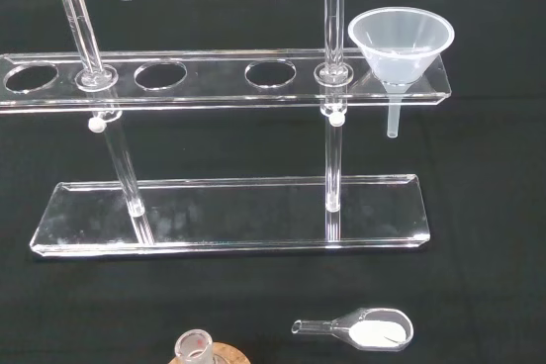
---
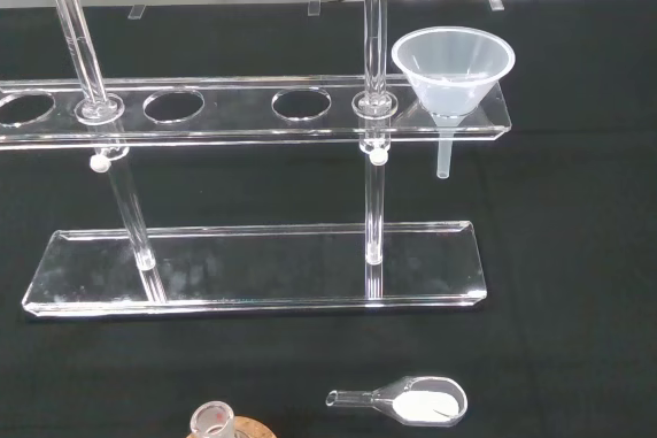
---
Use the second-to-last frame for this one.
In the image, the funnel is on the right.
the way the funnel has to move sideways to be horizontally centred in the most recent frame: left.
